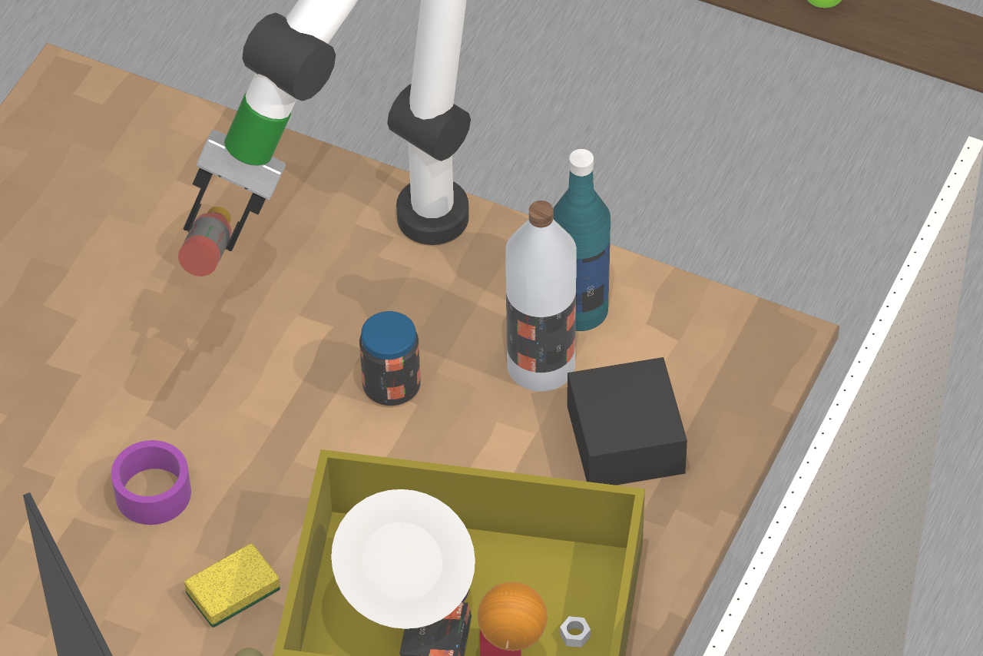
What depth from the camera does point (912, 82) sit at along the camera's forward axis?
576.7 cm

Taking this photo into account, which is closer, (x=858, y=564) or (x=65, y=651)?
(x=65, y=651)

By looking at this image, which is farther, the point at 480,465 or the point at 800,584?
the point at 480,465

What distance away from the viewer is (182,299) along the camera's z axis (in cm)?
437.0

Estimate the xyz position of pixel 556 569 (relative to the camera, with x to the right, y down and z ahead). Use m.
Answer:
(0.080, 0.298, 4.099)

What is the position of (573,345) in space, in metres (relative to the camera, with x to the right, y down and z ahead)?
(0.104, 0.022, 4.239)

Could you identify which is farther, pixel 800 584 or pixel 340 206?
pixel 340 206

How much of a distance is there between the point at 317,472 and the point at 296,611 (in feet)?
0.613

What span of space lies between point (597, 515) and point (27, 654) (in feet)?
2.340

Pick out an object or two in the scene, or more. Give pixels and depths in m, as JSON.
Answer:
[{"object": "bottle", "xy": [541, 301], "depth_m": 4.123}]

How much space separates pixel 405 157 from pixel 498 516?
5.452ft

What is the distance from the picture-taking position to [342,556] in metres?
3.976

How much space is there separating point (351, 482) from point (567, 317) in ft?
1.133

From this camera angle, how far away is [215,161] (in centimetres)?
392.0

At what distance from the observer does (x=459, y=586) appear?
156.93 inches

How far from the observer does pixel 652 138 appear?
569.6 centimetres

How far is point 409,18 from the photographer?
19.276 feet

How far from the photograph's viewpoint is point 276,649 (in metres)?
3.895
